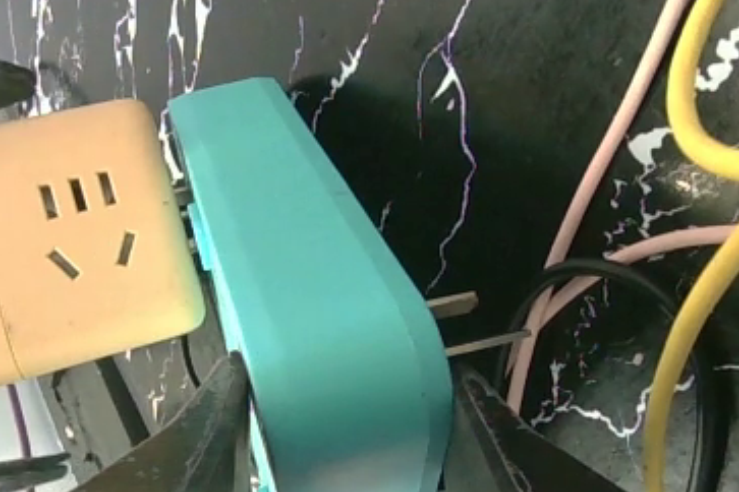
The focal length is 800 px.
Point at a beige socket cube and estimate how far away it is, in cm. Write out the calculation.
Position in the image: (45, 261)
Edge pixels: (10, 123), (76, 363)
Size in pixels = √((76 − 10)² + (363 − 123)²) = 249 px
Physical size ≈ 5.5 cm
Depth = focal length × physical size ÷ size in pixels = 800 × 5.5 ÷ 249 = 17.7 cm
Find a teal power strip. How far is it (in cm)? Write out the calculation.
Position in the image: (330, 328)
Edge pixels: (247, 364), (434, 321)
Size in pixels = √((434 − 247)² + (364 − 321)²) = 192 px
Physical size ≈ 3.0 cm
Depth = focal length × physical size ÷ size in pixels = 800 × 3.0 ÷ 192 = 12.5 cm
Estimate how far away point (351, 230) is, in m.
0.149
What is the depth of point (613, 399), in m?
0.158
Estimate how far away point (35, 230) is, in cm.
17.5
